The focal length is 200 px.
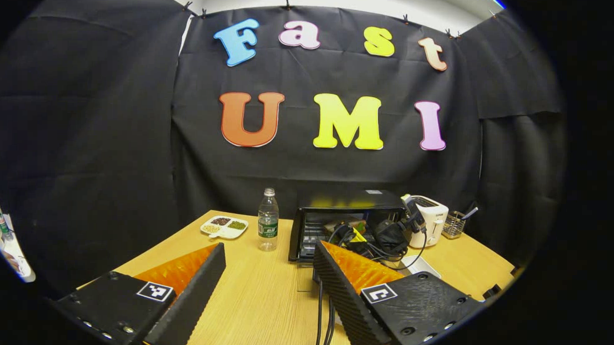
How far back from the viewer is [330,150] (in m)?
0.96

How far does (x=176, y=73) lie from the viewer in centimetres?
78.5

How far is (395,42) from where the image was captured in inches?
35.57

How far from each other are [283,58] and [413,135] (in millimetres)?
827

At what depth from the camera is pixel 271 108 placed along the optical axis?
2.985 ft

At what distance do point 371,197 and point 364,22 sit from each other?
1165 mm

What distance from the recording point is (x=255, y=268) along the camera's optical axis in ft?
1.56

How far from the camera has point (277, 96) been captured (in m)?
0.91

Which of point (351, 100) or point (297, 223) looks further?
point (351, 100)

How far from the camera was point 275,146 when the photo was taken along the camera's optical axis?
3.058 feet

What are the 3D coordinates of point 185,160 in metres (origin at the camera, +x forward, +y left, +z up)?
(0.870, 0.610, 0.060)

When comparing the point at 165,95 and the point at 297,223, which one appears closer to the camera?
the point at 297,223

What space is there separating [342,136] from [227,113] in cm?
58.5

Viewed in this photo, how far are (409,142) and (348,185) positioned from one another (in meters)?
0.42

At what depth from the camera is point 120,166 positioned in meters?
0.55

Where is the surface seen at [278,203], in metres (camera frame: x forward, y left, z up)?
(0.958, 0.134, -0.171)

